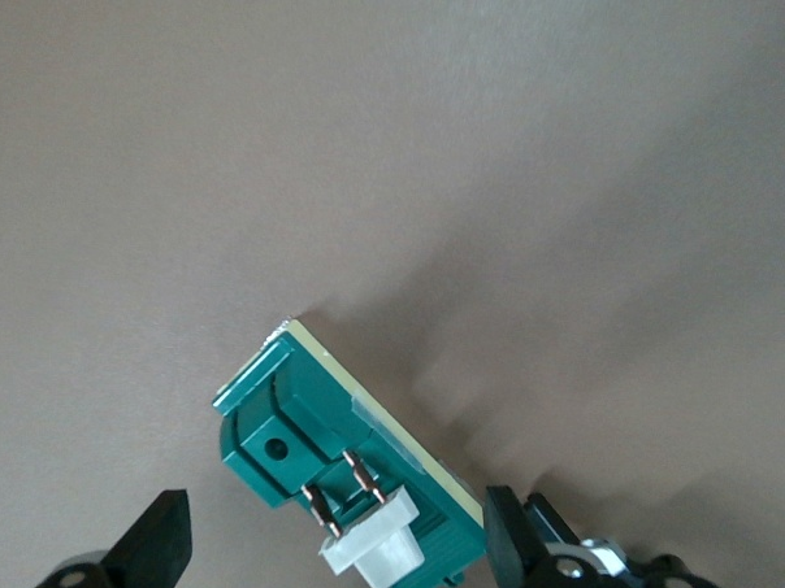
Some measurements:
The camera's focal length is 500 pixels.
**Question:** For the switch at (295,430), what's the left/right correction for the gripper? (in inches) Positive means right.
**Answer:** -0.6

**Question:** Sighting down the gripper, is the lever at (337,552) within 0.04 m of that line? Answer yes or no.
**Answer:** yes

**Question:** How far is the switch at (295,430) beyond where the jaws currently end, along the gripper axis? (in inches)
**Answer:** 0.6

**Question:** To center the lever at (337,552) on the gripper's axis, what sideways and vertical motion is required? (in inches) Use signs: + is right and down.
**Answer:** -0.1, 1.1

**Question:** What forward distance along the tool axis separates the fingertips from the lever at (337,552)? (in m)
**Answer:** 0.013

